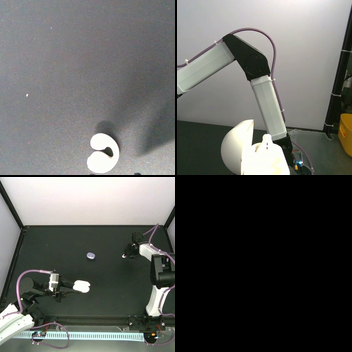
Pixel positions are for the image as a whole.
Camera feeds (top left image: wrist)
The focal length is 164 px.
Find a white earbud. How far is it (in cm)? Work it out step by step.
Position in the image: (101, 161)
Edge pixels: (93, 152), (119, 156)
Span in the image = √((119 − 93)² + (156 − 152)²) = 26 px
Real span ≈ 2.1 cm
Depth = focal length × real span ÷ span in the image = 164 × 2.1 ÷ 26 = 13.2 cm
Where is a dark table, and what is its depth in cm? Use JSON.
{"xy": [65, 56], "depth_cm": 13.8}
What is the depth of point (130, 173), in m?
0.126
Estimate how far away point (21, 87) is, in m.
0.158
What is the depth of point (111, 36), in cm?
12.2
